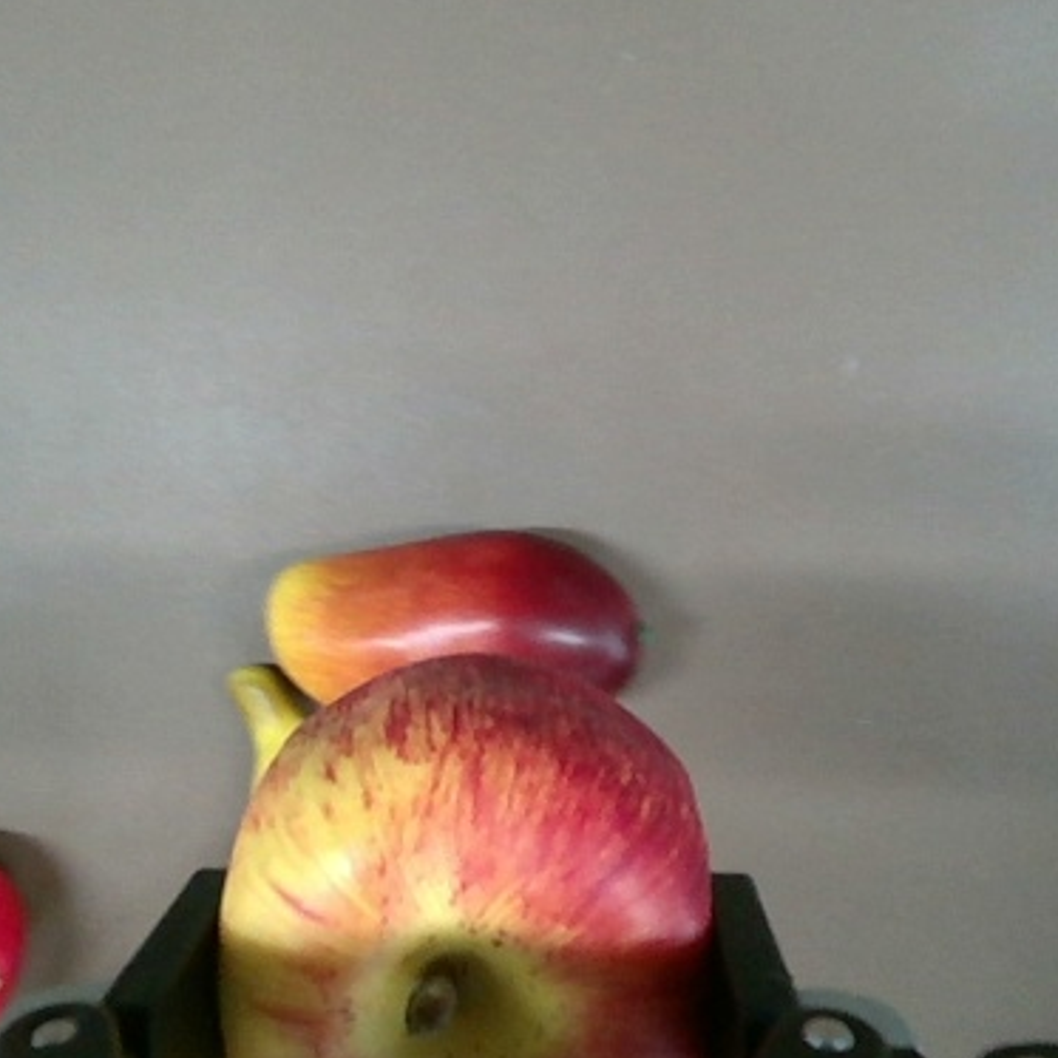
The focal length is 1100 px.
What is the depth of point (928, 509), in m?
0.379
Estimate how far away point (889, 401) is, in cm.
37.7
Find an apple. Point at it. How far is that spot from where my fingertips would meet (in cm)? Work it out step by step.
Where the fingertips would meet: at (470, 958), depth ≈ 16.4 cm
Apple: at (463, 897), depth ≈ 13.0 cm
Ahead = object depth - fingertip depth = 13.0 - 16.4 = -3.4 cm
Right of the fingertips ≈ 0.1 cm
Down from the fingertips ≈ -2.0 cm
Straight-line distance = √(ahead² + right² + down²) = √((-3.4)² + 0.1² + (-2.0)²) = 3.9 cm
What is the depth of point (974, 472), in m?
0.377
